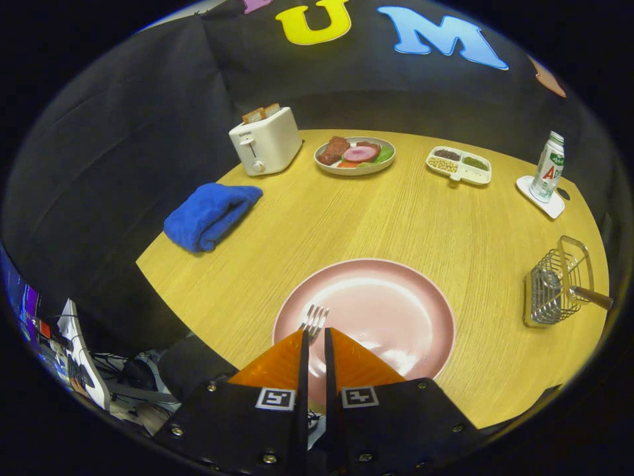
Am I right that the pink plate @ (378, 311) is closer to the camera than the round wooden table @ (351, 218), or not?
Yes.
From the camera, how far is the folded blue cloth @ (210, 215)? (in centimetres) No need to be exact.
About 36 cm from the camera.
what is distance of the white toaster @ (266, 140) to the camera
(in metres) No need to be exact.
I'd say 0.45 m.
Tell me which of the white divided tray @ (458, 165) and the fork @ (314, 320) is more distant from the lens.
Looks like the white divided tray.
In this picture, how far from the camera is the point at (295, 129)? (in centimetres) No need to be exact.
56 cm.
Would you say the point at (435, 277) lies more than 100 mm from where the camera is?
Yes.
